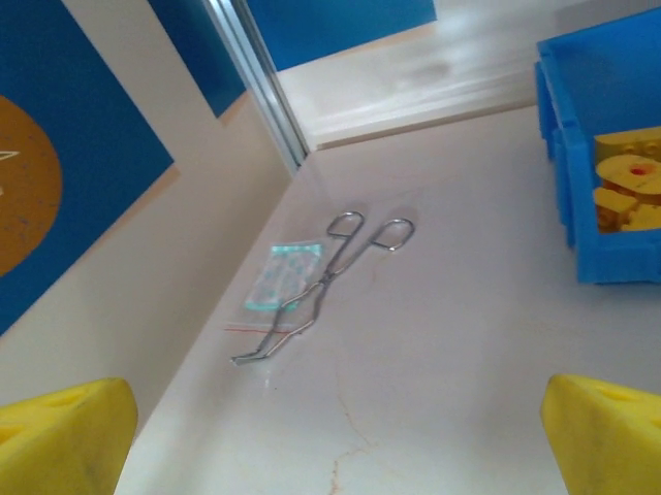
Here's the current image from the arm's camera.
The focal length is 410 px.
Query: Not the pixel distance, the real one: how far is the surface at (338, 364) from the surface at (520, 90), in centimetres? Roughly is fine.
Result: ~46cm
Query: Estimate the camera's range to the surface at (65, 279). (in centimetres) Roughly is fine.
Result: ~35cm
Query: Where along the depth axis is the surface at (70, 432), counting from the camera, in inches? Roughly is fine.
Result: ~3in
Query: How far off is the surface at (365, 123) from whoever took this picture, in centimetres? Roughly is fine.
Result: ~65cm
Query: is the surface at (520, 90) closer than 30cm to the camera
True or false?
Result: false
